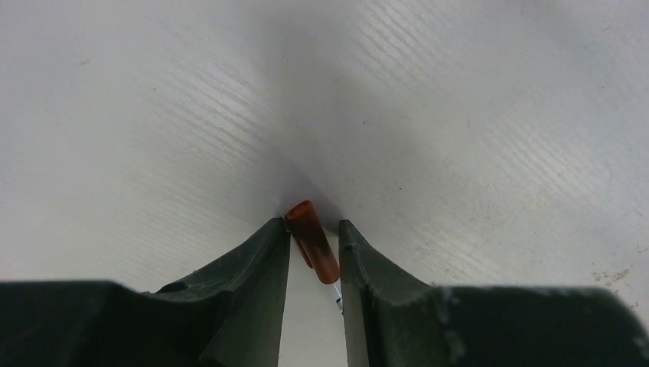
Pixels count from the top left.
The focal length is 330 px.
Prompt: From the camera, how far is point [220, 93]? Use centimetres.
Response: Around 12.3 centimeters.

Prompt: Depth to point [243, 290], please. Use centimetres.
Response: Around 7.3 centimeters.

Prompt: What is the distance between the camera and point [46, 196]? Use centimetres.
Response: Around 14.3 centimeters.

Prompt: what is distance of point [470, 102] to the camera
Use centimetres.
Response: Around 12.5 centimeters.

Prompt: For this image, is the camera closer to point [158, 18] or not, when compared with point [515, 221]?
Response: Yes.

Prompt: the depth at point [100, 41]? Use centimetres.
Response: Around 11.4 centimeters.

